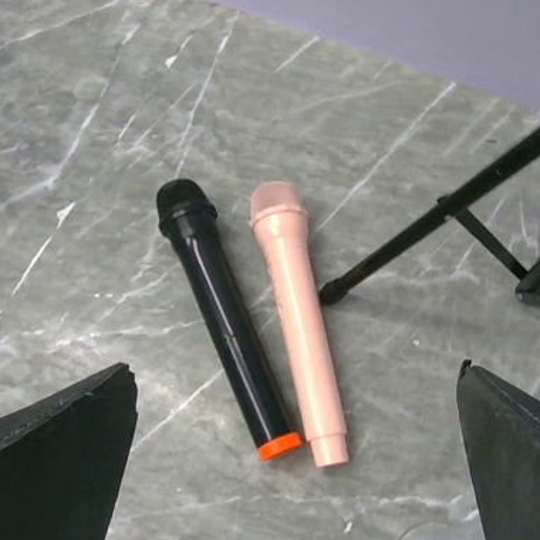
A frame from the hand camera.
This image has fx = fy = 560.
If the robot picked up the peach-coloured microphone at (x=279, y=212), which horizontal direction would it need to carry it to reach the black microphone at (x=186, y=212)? left
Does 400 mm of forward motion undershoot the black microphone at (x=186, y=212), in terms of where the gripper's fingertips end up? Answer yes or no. No
